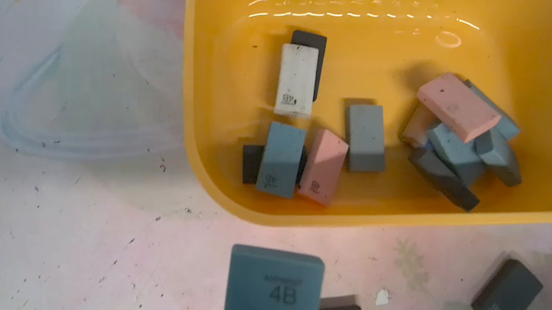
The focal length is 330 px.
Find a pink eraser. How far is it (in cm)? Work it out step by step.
Position in the image: (457, 105)
Endpoints: (443, 122), (472, 91)
Apparent size = √((472 − 443)² + (122 − 91)²) = 42 px
True size ≈ 2.7 cm
Distance = focal length × true size ÷ apparent size = 330 × 2.7 ÷ 42 = 21.2 cm
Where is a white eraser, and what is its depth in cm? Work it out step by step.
Position in the image: (299, 58)
Endpoints: (292, 116), (301, 45)
Apparent size = √((301 − 292)² + (116 − 45)²) = 72 px
True size ≈ 4.6 cm
Distance = focal length × true size ÷ apparent size = 330 × 4.6 ÷ 72 = 21.1 cm
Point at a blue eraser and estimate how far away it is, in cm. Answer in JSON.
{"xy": [272, 298], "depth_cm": 8.2}
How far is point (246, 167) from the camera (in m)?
0.228
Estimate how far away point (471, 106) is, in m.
0.211
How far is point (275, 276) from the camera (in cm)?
8.1
